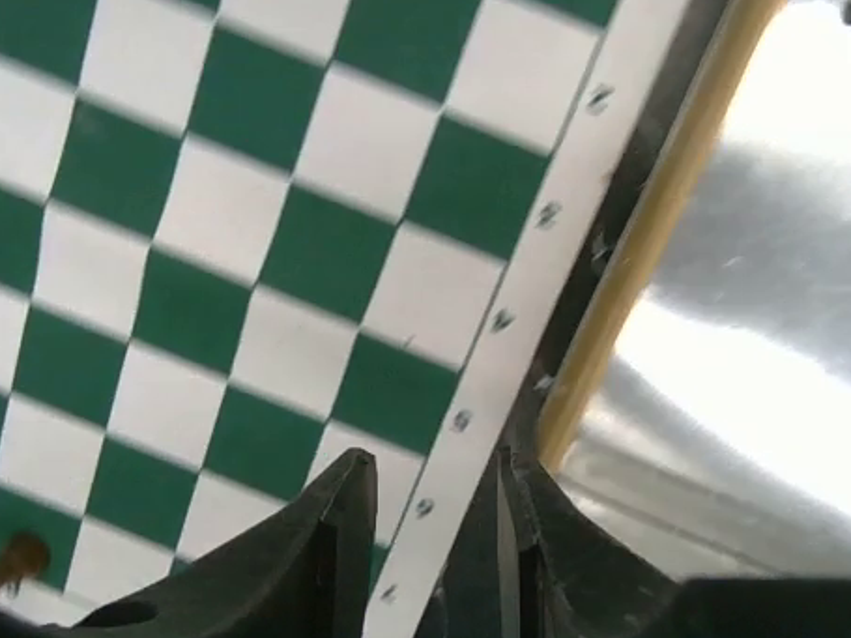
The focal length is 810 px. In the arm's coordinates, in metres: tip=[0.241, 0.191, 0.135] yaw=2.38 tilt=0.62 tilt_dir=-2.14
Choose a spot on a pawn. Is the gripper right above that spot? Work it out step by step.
Pawn: at (19, 564)
Where the gripper would land: (494, 329)
Gap right in the picture ~ -0.174 m
Gap up in the picture ~ -0.090 m
Picture right, in the arm's axes = (cos(yaw), sin(yaw)) = (cos(2.38), sin(2.38)) = (-0.724, 0.690)
Picture up, in the arm's axes = (-sin(yaw), cos(yaw)) = (-0.690, -0.724)
Move = gap right * picture right + gap up * picture up = -0.174 * (-0.724, 0.690) + (-0.090) * (-0.690, -0.724) = (0.188, -0.055) m
Target = tip + move = (0.241, 0.191) + (0.188, -0.055) = (0.429, 0.136) m
Length of the move = sqrt(0.188**2 + (-0.055)**2) = 0.196 m
Lined up (within 0.02 m)? 0.196 >= 0.02, so no
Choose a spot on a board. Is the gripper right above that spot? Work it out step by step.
Board: at (144, 174)
Where the gripper would land: (494, 329)
Gap right in the picture ~ -0.113 m
Gap up in the picture ~ 0.049 m
Picture right, in the arm's axes = (cos(yaw), sin(yaw)) = (cos(2.38), sin(2.38)) = (-0.724, 0.690)
Picture up, in the arm's axes = (-sin(yaw), cos(yaw)) = (-0.690, -0.724)
Move = gap right * picture right + gap up * picture up = -0.113 * (-0.724, 0.690) + 0.049 * (-0.690, -0.724) = (0.048, -0.113) m
Target = tip + move = (0.241, 0.191) + (0.048, -0.113) = (0.289, 0.078) m
Length of the move = sqrt(0.048**2 + (-0.113)**2) = 0.123 m
Lined up (within 0.02 m)? 0.123 >= 0.02, so no
